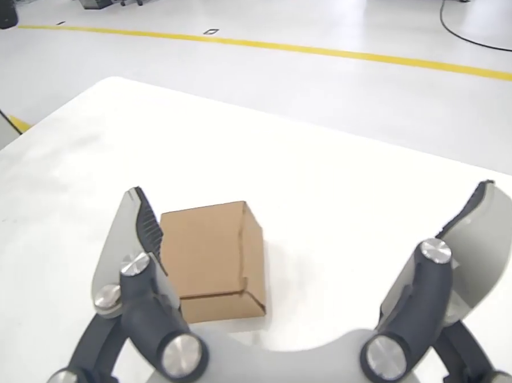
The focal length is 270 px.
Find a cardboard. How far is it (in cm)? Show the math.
Pixel: (212, 252)
Opposite edges: (208, 206), (218, 319)
Size in pixels = sqrt((218 - 208)^2 + (319 - 206)^2) = 113 px
Physical size: about 10.0 cm
Distance = focal length * physical size / size in pixels = 270 * 10.0 / 113 = 23.9 cm
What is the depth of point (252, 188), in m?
0.36
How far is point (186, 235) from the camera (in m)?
0.23
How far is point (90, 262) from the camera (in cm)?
31.6
